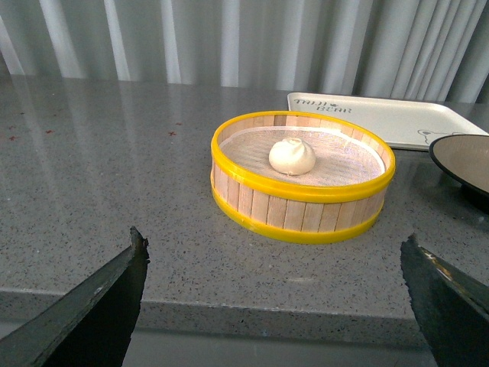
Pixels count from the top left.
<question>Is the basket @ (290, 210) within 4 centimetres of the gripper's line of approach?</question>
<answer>Nope.</answer>
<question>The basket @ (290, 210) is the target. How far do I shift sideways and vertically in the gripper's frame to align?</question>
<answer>Right by 1.4 inches / down by 3.8 inches.</answer>
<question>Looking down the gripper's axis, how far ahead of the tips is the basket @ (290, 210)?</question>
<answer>Approximately 6.5 inches.</answer>
